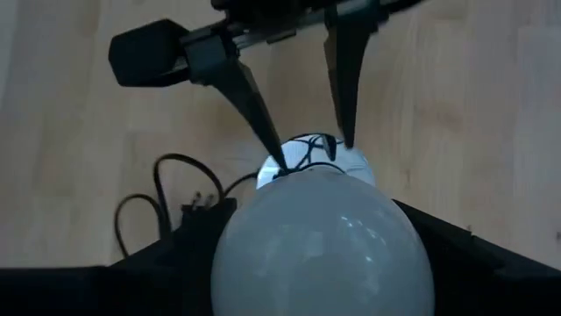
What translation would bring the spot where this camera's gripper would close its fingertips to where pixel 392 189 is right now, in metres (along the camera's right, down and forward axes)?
(0.084, 0.007, 0.135)

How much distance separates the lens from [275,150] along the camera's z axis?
0.587 ft

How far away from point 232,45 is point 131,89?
157 millimetres

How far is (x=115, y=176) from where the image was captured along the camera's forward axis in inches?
10.27

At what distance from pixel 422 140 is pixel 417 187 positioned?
41 mm

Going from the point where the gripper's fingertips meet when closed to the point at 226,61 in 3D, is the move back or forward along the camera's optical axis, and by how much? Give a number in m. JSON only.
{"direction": "forward", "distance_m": 0.046}

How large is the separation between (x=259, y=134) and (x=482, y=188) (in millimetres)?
199

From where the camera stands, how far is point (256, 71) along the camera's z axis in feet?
0.856

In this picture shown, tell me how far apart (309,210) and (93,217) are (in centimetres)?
26.5

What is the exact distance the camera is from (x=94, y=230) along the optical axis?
25.8cm

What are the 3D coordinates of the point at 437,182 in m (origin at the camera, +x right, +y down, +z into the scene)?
(0.133, 0.019, 0.242)

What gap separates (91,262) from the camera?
0.256 m

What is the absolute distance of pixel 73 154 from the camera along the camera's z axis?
0.870 feet

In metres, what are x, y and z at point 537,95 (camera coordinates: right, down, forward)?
(0.221, -0.055, 0.243)

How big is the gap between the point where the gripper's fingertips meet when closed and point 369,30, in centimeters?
10.4

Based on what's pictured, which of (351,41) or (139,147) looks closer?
(351,41)

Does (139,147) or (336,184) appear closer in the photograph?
(336,184)

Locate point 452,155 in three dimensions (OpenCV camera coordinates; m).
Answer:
(0.147, -0.003, 0.243)

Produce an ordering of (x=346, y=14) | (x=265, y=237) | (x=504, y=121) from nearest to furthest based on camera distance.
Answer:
(x=265, y=237)
(x=346, y=14)
(x=504, y=121)

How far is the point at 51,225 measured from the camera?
0.854 ft

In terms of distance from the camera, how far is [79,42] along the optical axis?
27.4 centimetres

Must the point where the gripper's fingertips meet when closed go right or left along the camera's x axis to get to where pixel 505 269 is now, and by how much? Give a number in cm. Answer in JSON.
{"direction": "right", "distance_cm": 3.5}

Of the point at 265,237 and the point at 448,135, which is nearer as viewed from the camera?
the point at 265,237

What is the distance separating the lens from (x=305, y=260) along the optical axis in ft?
0.208

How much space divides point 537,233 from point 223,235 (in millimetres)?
278

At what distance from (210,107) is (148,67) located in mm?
101

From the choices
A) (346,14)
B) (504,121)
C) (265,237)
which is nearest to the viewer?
(265,237)
